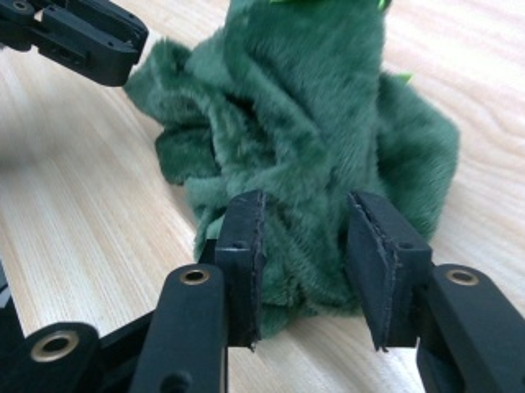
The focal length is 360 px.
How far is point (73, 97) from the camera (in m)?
0.288
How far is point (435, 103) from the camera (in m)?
0.201
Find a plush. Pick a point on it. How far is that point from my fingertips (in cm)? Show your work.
Where the fingertips would meet: at (303, 217), depth ≈ 11.2 cm
Plush: at (296, 125), depth ≈ 11.9 cm
Forward = object depth - fingertip depth = 11.9 - 11.2 = 0.7 cm
Right of the fingertips ≈ -0.2 cm
Down from the fingertips ≈ -3.0 cm
Distance = √(forward² + right² + down²) = √(0.7² + (-0.2)² + (-3.0)²) = 3.1 cm
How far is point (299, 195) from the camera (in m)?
0.105
